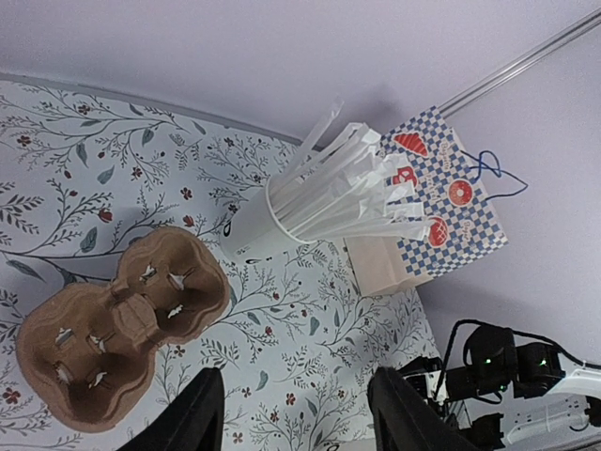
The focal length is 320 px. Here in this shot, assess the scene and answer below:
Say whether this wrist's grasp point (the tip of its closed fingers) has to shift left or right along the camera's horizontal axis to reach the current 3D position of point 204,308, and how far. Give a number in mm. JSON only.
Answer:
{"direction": "left", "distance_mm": 90}

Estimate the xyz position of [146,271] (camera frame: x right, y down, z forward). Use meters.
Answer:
(-0.156, 0.052, 0.305)

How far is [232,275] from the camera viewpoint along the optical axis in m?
0.390

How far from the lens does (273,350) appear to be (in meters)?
0.380

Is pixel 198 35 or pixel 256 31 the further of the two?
pixel 256 31

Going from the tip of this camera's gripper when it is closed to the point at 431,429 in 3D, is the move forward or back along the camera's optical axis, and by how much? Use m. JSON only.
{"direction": "back", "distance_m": 0.037}

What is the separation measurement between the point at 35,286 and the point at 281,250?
0.261 metres

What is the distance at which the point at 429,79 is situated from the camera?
0.637 m

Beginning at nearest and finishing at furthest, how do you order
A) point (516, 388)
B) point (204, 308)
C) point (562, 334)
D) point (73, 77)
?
point (204, 308), point (73, 77), point (516, 388), point (562, 334)

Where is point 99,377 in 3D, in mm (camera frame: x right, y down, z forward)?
(-172, 135, 218)

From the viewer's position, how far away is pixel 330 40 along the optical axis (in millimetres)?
449

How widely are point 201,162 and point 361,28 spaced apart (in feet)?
1.069

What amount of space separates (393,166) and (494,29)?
563 millimetres

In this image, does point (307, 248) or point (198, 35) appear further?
point (307, 248)

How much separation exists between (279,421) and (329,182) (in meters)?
0.286

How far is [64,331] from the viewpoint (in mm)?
215

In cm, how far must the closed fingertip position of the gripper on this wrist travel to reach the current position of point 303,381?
33.9

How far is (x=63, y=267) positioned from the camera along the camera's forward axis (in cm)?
23.9

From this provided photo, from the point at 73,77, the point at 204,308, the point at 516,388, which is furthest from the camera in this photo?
the point at 516,388

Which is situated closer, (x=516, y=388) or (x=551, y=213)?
(x=516, y=388)

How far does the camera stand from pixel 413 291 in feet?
2.544

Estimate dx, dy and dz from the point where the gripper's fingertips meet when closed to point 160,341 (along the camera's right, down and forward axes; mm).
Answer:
(-117, 51, 149)

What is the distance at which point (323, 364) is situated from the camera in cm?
43.2

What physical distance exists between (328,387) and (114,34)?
549mm

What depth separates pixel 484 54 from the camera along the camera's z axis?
0.590 meters

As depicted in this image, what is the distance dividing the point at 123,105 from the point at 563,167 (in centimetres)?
92.4

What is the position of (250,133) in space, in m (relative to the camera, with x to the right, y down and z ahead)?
(-0.085, -0.155, 0.555)
